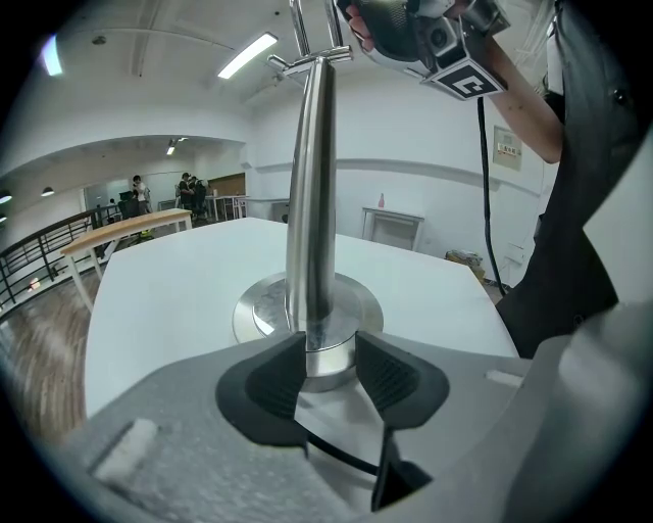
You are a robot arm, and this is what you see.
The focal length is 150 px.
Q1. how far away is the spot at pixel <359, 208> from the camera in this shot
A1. 2.473 m.

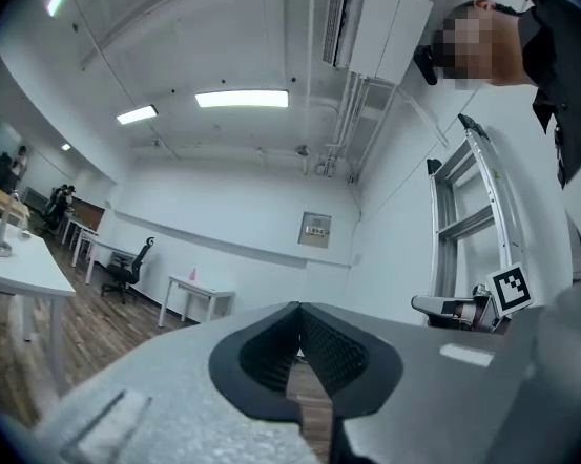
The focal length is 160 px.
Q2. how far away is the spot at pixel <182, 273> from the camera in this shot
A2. 2.337 m.

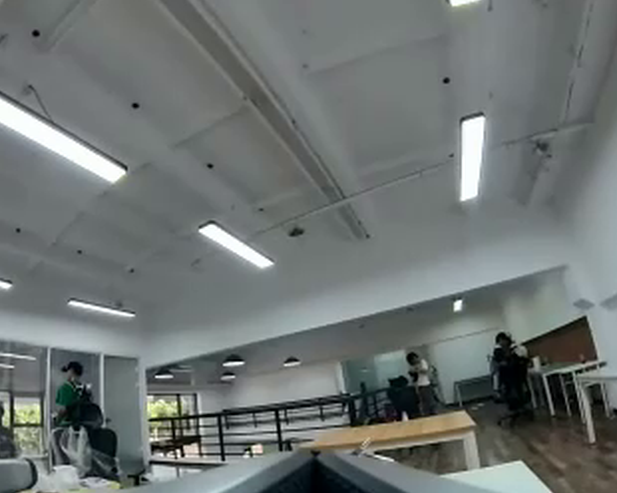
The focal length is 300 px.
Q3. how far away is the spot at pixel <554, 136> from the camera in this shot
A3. 2.386 m.

